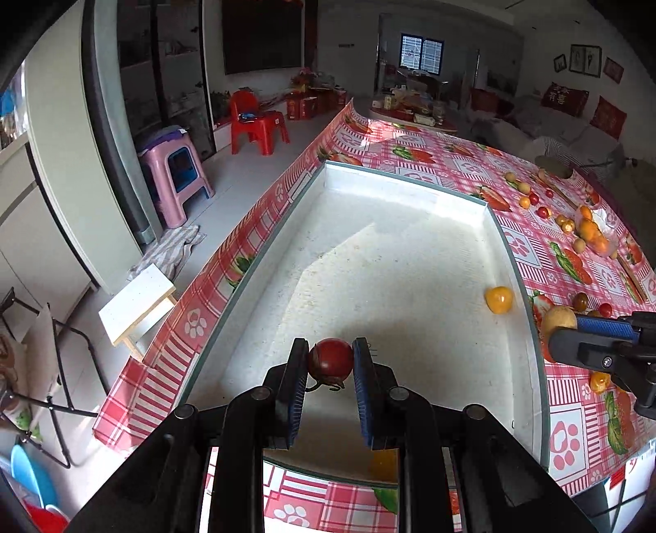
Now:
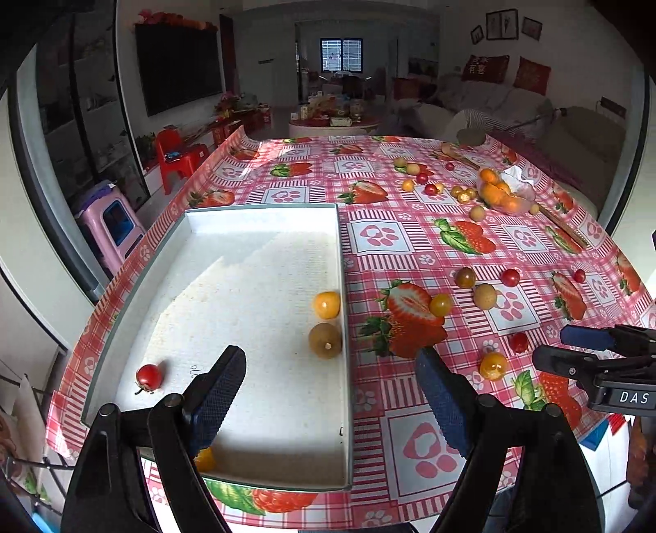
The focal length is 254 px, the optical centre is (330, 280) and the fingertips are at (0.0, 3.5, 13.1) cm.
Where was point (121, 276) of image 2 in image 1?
[253, 212]
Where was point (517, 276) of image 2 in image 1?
[609, 311]
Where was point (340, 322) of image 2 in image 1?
[513, 318]
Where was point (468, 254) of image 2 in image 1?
[576, 281]
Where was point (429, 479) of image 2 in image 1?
[559, 470]
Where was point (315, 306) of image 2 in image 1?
[487, 298]
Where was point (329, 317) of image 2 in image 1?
[500, 312]
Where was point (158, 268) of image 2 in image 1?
[298, 214]
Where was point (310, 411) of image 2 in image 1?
[491, 401]
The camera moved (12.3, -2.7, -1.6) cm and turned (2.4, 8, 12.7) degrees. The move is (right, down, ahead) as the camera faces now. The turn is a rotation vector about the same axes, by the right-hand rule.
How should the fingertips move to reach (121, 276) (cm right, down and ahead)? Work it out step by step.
Match in image 1: (253, 212)
Lens distortion: too large to triangulate
Depth: about 20.0 cm
Right of the camera: about -22.1 cm
Down from the camera: about -0.4 cm
From the fingertips = (right, down, depth) - fingertips = (-22.1, -0.4, 20.0) - (0.0, 3.5, 13.1) = (-22.1, -3.9, 6.9) cm
Is that point where the fingertips would close? no
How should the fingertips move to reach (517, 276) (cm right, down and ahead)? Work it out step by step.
Match in image 1: (609, 311)
Lens distortion: too large to triangulate
Depth: about 23.4 cm
Right of the camera: about 21.5 cm
Down from the camera: about -0.4 cm
From the fingertips = (right, down, depth) - fingertips = (21.5, -0.4, 23.4) - (0.0, 3.5, 13.1) = (21.5, -3.9, 10.3) cm
Is that point where the fingertips would close? no
